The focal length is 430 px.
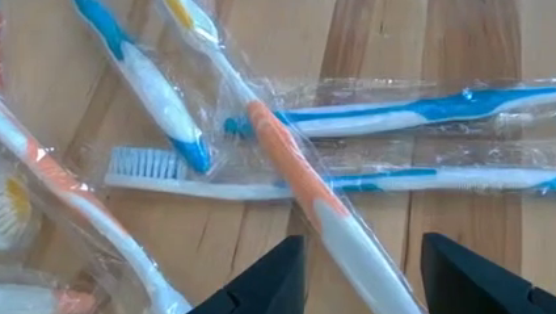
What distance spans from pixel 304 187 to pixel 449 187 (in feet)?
0.186

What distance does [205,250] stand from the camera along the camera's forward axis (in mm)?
161

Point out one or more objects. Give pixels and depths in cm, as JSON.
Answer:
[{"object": "orange-and-white toothbrush", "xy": [321, 209], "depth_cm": 14.7}]

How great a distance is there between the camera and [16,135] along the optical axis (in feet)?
0.571

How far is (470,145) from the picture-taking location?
0.539 ft

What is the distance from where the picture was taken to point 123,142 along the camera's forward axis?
184 millimetres

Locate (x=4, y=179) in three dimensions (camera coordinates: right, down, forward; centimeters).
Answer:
(-10.2, 0.9, 17.2)

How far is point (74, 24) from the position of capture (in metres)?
0.216

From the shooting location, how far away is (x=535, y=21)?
7.37 inches

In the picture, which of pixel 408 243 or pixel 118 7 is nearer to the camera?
pixel 408 243

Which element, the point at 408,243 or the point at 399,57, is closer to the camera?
the point at 408,243

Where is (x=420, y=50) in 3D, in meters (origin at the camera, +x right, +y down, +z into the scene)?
(0.064, -0.048, 0.188)

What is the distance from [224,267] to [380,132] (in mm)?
80

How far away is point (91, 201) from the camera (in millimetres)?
162

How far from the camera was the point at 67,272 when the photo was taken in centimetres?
16.0

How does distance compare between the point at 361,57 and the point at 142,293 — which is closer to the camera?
the point at 142,293

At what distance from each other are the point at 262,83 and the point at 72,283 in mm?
106

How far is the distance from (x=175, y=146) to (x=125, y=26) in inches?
3.02
